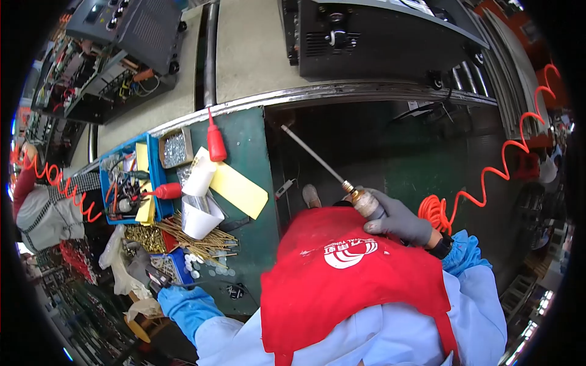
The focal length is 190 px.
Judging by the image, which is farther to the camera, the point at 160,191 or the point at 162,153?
the point at 162,153

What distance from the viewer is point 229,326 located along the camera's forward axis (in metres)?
0.230

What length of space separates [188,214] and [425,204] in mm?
607

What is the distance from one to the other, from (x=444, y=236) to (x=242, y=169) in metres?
0.524

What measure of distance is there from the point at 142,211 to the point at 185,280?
267mm

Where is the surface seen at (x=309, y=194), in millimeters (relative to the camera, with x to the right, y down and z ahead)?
(99, 101, 1244)

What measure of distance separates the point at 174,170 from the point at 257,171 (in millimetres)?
281

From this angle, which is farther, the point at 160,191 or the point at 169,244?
the point at 169,244

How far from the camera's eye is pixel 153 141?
1.479 feet

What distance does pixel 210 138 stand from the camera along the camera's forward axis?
0.476 meters

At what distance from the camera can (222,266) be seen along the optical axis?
526 mm

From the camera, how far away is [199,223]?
0.458 meters

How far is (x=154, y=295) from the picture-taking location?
0.298m

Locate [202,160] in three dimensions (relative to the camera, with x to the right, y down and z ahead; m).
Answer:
(-0.263, -0.052, 0.488)

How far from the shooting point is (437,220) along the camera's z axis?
35.2 centimetres

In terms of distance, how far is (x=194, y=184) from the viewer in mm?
477

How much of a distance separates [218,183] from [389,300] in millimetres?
502

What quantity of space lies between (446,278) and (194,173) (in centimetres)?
59.8

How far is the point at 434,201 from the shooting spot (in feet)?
1.198

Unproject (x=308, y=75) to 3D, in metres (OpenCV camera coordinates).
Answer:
(0.042, -0.315, 0.508)
